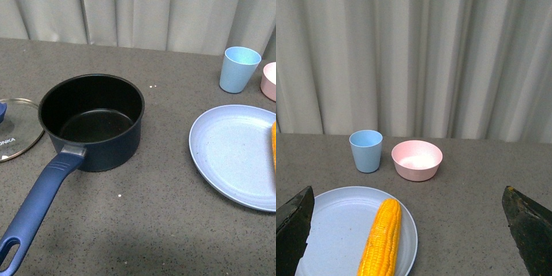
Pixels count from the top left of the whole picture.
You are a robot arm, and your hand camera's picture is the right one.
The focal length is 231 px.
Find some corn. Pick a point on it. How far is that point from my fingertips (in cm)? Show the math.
Where the fingertips would meet: at (402, 191), depth ≈ 10.0 cm
Corn: at (382, 235), depth ≈ 34.4 cm
Forward = object depth − fingertip depth = 34.4 − 10.0 = 24.4 cm
Right of the fingertips ≈ -1.2 cm
Down from the fingertips ≈ 12.0 cm
Straight-line distance = √(forward² + right² + down²) = √(24.4² + (-1.2)² + 12.0²) = 27.2 cm
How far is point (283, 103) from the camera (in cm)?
69.3
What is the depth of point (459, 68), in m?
0.627
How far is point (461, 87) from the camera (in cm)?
65.7
